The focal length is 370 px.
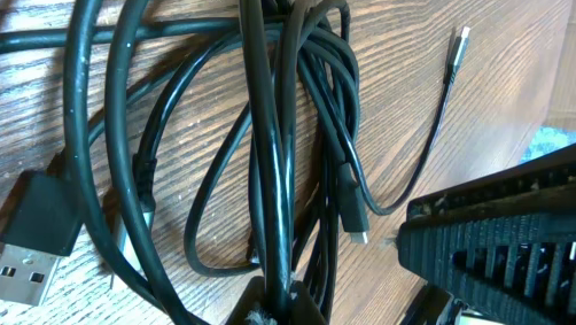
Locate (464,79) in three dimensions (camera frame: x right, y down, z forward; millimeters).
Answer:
(155, -73, 329)

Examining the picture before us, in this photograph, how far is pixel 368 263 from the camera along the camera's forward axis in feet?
0.882

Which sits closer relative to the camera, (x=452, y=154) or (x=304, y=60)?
(x=304, y=60)

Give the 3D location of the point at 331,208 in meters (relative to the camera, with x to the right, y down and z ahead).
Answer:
(0.021, 0.022, 0.182)

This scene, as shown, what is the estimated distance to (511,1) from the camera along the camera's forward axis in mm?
380

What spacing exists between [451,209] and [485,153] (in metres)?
0.391

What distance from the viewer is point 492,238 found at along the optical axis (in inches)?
3.86

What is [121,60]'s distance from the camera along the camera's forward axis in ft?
0.290

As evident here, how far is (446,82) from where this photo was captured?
295 mm

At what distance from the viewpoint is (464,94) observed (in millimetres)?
339

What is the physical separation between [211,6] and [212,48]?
15 millimetres

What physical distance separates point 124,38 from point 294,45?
0.137 feet

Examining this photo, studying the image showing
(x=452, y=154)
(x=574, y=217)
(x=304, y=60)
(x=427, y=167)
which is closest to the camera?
(x=574, y=217)

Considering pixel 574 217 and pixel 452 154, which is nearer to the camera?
pixel 574 217

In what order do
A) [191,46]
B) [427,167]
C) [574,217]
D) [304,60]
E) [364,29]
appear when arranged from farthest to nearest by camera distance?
[427,167] → [364,29] → [304,60] → [191,46] → [574,217]

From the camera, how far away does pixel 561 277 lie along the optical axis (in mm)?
97

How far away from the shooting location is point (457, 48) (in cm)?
29.0

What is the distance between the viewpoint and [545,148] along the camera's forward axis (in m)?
0.838

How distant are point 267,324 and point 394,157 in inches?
8.02

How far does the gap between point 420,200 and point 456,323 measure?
33.9cm

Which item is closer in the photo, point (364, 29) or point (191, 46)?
point (191, 46)

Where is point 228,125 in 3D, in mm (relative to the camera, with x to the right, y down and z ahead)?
(-22, -14, 138)

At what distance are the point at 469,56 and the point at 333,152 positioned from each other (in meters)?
0.218
